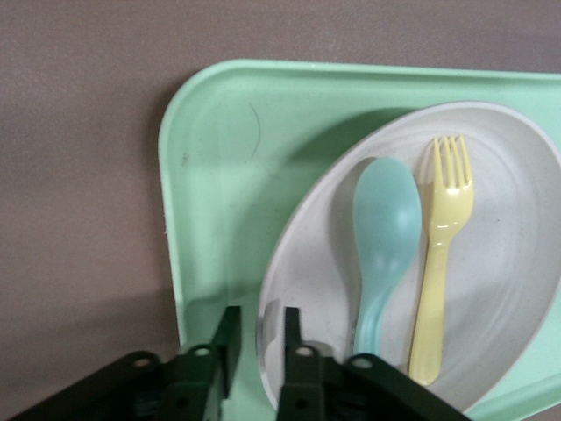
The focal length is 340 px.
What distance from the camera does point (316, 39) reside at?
14.5 cm

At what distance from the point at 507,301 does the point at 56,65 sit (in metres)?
0.260

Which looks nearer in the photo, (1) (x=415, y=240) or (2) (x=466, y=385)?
(1) (x=415, y=240)

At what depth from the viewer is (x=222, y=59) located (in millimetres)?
135

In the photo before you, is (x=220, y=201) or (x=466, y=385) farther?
(x=466, y=385)

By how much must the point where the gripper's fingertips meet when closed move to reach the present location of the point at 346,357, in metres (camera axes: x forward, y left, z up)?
(0.021, -0.045, -0.016)

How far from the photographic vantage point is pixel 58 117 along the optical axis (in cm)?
12.2

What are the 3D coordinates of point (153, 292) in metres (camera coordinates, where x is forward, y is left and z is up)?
(0.153, 0.059, -0.035)

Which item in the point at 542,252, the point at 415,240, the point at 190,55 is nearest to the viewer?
the point at 190,55

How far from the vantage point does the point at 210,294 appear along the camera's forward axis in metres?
0.154

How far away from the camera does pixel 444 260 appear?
7.04 inches

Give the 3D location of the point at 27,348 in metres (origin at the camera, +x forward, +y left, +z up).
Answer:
(0.142, 0.107, -0.056)

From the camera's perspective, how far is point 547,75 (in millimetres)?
176

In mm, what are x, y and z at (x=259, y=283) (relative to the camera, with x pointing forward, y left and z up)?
(160, 11, -33)

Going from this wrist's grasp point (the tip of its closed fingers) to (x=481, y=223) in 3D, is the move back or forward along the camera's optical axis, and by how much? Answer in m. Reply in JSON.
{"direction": "forward", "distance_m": 0.021}

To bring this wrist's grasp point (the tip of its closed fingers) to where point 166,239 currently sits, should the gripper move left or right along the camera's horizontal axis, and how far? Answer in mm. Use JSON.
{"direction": "left", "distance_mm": 41}

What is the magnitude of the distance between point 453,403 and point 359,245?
137 millimetres

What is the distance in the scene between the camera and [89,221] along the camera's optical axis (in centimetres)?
13.5

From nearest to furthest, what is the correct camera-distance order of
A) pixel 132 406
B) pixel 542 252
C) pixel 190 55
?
1. pixel 132 406
2. pixel 190 55
3. pixel 542 252

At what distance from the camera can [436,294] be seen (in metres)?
0.186

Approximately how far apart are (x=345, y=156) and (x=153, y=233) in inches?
3.44

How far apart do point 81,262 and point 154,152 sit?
0.055 meters

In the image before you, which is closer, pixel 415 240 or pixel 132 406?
pixel 132 406

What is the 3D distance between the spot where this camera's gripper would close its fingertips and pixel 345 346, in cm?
4.9

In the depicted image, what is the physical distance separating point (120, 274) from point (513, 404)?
31.3 centimetres

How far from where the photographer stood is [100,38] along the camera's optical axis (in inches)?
4.69

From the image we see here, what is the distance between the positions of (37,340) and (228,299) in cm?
8.1
